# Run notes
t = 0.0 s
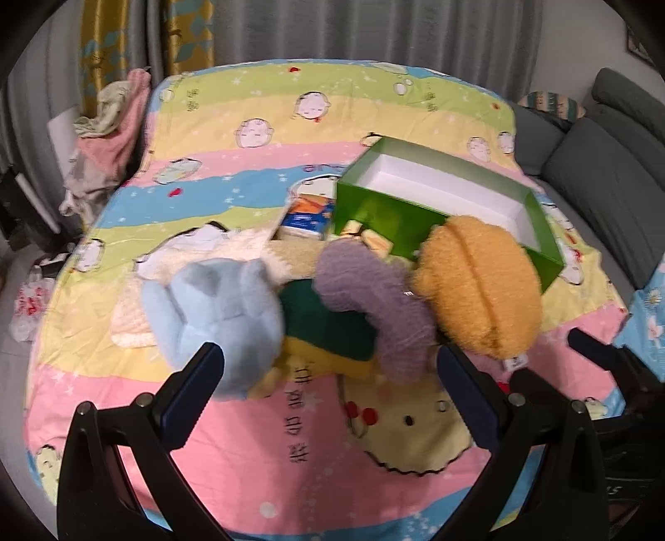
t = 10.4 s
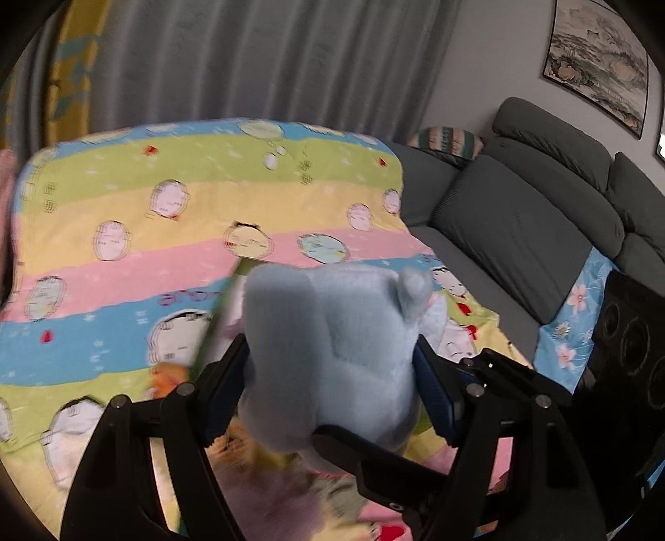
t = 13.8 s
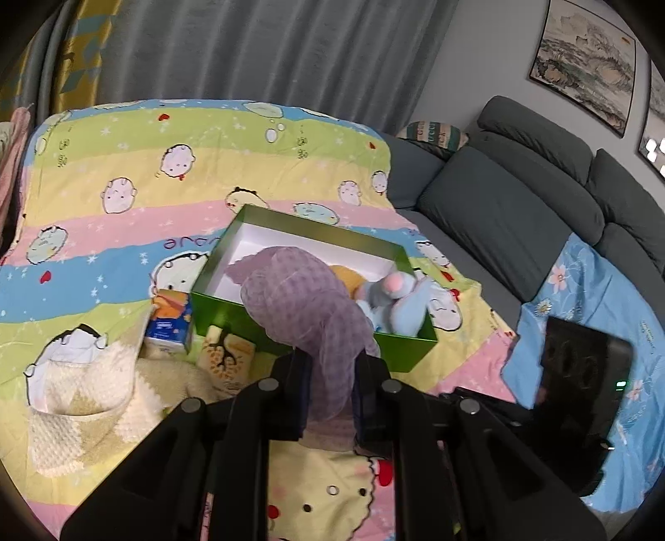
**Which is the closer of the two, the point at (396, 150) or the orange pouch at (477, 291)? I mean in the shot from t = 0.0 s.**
The orange pouch at (477, 291)

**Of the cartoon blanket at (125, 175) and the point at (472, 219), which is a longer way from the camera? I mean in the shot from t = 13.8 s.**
The point at (472, 219)

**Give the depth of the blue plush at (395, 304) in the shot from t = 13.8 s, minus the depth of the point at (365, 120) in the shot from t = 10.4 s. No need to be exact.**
-0.80 m

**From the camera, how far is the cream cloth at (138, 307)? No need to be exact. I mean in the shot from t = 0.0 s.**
About 0.17 m

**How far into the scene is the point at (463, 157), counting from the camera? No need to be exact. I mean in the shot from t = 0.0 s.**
About 0.53 m

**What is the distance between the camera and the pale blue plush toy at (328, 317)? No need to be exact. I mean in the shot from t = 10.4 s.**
About 0.08 m

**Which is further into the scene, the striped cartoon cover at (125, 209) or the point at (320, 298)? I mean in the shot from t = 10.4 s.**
The striped cartoon cover at (125, 209)

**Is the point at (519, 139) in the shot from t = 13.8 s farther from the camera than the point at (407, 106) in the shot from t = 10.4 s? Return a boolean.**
False

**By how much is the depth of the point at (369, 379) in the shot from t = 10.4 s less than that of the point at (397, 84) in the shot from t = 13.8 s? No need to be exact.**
1.00 m

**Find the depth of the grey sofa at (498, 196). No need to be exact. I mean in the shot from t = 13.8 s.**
About 0.74 m

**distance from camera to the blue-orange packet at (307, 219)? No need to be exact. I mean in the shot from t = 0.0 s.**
About 0.28 m

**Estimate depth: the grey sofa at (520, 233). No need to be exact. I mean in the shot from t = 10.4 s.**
About 0.65 m

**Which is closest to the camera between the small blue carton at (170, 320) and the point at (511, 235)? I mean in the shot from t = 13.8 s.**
The small blue carton at (170, 320)

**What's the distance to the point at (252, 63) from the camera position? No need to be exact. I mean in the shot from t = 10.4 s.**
About 0.63 m

